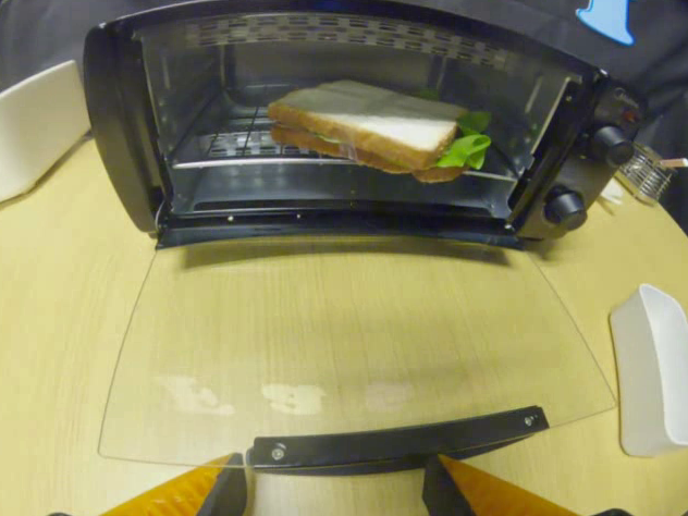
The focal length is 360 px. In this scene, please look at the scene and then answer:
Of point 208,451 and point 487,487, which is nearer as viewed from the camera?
point 487,487

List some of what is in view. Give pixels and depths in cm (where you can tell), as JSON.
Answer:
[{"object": "wooden bench", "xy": [7, 351]}, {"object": "black toaster oven", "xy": [355, 122], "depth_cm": 18.8}, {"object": "black door handle", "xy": [398, 444]}, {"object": "dish", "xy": [656, 372]}]

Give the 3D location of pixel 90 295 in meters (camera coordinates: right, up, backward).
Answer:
(-0.176, -0.021, -0.203)

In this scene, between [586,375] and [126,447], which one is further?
[586,375]

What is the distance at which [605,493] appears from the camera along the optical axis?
0.12m

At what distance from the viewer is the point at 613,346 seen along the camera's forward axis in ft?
0.71

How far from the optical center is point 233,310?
0.21m

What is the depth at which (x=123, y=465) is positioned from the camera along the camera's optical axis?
0.407ft

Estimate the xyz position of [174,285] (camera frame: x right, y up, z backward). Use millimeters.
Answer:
(-113, -17, -219)

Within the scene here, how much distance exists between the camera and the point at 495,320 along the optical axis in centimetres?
22.6

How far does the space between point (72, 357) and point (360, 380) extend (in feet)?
0.59

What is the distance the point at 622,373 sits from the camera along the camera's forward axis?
190 millimetres

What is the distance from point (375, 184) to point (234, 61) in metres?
0.22

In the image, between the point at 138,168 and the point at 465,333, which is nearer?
the point at 138,168

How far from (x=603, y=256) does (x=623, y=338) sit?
143mm

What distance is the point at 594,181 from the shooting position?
0.707 ft

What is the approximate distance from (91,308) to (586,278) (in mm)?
404

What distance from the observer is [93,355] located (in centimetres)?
17.1
